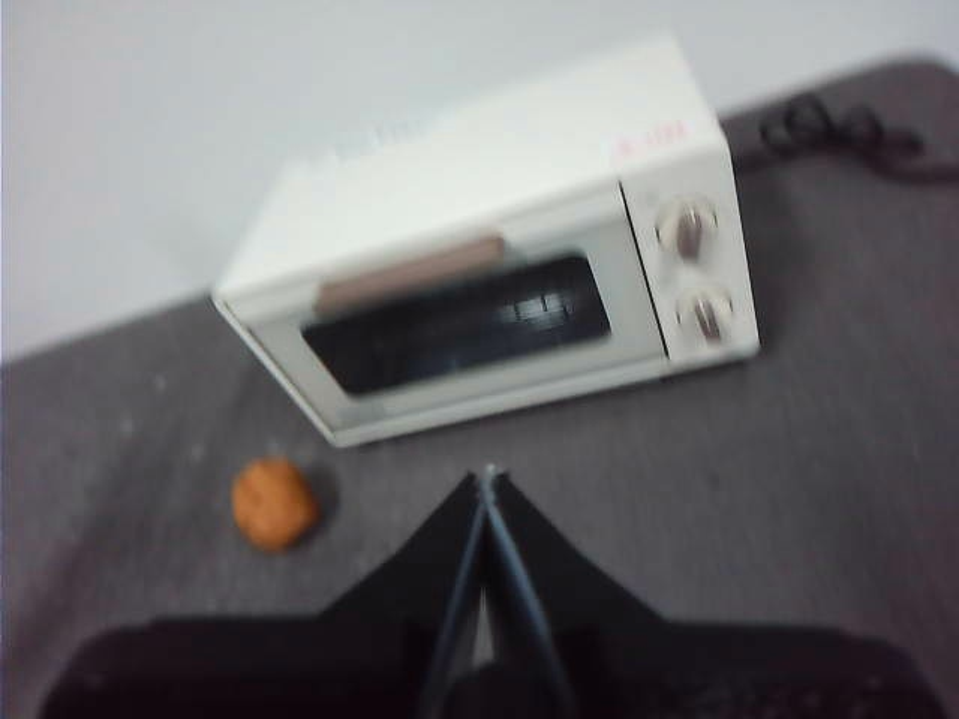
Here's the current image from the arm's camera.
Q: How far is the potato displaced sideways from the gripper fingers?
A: 6.6 in to the left
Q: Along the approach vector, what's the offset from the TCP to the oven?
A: 12.0 in
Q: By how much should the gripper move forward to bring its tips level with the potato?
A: 13.2 in
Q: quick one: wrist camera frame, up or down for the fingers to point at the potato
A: down
